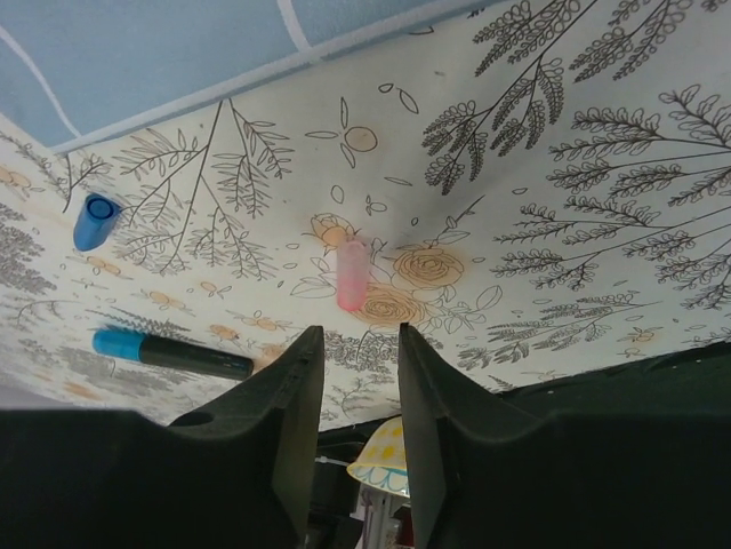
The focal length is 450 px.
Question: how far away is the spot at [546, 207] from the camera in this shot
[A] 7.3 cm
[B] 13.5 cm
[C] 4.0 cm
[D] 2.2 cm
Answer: B

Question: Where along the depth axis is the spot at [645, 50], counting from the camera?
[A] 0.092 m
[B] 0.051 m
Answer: A

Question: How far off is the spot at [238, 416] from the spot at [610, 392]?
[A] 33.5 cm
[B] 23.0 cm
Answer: B

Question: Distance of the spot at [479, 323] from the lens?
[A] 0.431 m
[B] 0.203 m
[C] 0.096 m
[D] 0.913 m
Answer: B

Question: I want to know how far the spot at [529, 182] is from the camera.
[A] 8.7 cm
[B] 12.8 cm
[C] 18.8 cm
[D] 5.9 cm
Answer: B

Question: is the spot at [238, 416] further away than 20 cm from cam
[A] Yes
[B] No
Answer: B

